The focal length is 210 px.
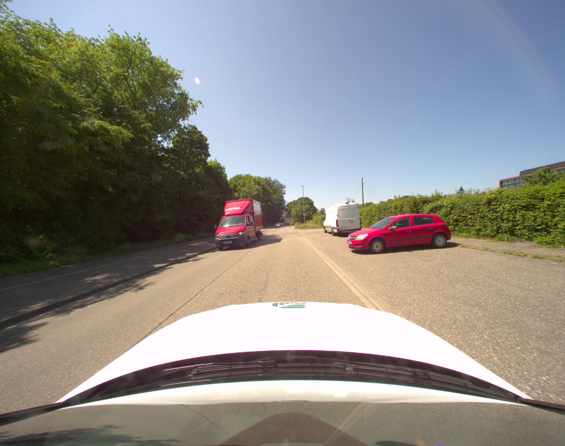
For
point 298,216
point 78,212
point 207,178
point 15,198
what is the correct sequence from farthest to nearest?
point 298,216
point 207,178
point 78,212
point 15,198

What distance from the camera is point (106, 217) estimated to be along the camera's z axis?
39.2 feet

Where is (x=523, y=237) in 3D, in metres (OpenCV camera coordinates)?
(8.63, 0.56, 7.70)

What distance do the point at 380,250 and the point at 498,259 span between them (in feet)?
11.0

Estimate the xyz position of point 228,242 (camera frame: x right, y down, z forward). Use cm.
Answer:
(-358, 124, 1302)

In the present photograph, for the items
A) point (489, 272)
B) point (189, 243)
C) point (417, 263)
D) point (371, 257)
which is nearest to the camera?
point (489, 272)

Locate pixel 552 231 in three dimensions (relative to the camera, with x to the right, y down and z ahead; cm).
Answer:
(850, 30, 674)

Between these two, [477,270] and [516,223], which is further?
[516,223]

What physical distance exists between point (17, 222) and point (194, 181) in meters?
17.9

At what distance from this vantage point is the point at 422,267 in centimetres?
583

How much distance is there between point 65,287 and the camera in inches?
227

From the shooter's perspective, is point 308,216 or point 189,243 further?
point 308,216

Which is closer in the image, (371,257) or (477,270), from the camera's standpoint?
(477,270)

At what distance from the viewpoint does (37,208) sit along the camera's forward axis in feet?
33.8

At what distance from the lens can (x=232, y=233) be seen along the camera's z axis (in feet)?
42.8

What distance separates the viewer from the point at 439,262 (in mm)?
6241

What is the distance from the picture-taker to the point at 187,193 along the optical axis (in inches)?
1013

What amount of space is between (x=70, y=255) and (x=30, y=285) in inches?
177

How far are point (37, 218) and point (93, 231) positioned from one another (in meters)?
2.22

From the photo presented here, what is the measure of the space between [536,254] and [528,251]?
1.20 feet

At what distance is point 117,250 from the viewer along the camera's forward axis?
40.4 feet

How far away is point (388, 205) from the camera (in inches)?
678

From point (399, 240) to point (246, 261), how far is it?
6.16 m
